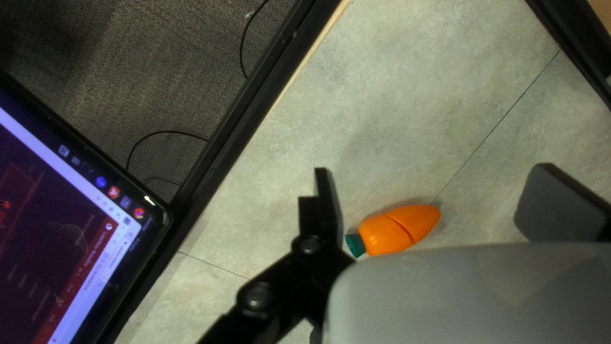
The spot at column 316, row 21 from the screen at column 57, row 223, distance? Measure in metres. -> 0.228 m.
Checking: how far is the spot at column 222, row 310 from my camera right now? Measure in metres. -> 0.301 m.
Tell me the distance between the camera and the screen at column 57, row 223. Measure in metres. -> 0.245 m.
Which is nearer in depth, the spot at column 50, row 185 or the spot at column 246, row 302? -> The spot at column 246, row 302.
